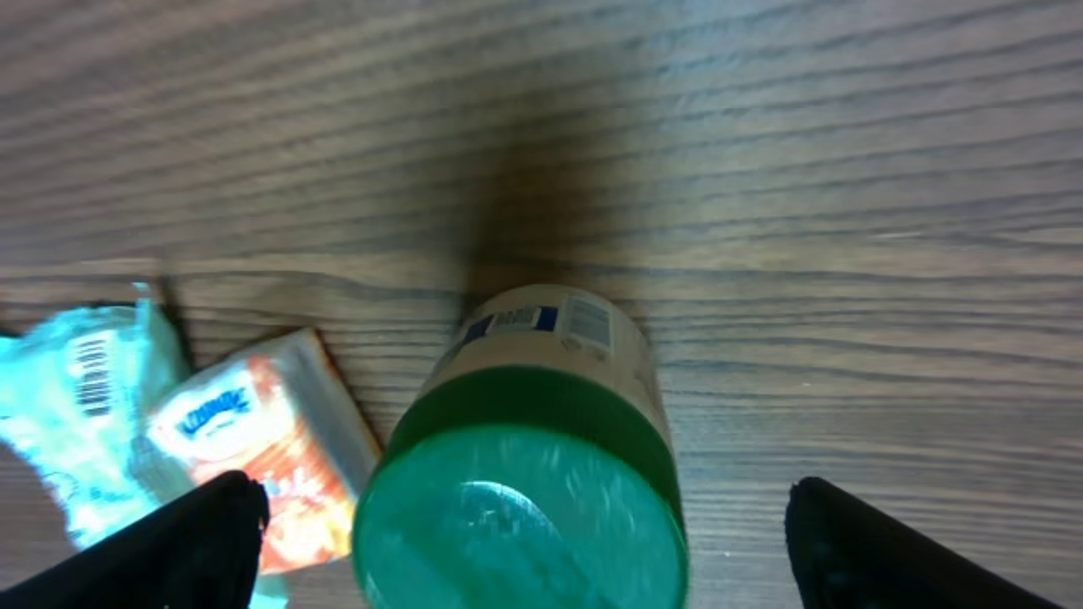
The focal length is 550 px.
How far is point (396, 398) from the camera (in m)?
0.192
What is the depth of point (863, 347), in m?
0.169
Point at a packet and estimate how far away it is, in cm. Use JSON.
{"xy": [261, 416], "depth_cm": 16.3}
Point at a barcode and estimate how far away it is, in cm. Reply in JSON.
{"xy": [588, 318], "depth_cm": 14.4}
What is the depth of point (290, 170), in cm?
16.9
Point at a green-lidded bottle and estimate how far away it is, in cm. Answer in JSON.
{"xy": [520, 504], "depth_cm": 9.2}
